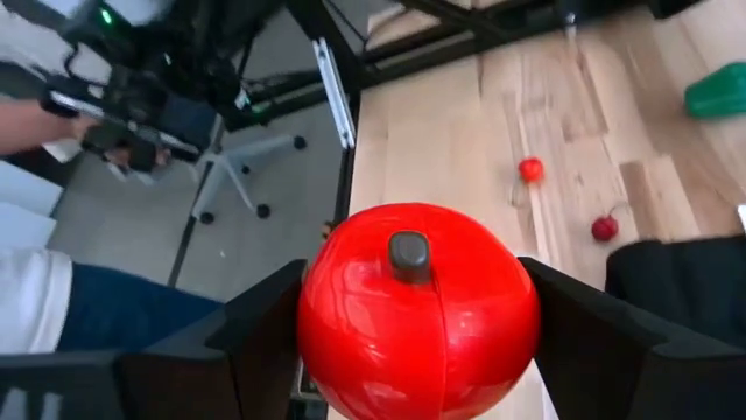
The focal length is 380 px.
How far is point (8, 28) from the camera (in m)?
1.28
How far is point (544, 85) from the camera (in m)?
0.46
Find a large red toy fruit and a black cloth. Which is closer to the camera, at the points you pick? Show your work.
Large red toy fruit: pixel (417, 307), depth ≈ 7.6 cm
Black cloth: pixel (680, 279), depth ≈ 29.3 cm
Depths: 7.6 < 29.3
Closer: large red toy fruit
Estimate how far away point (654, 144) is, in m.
0.38
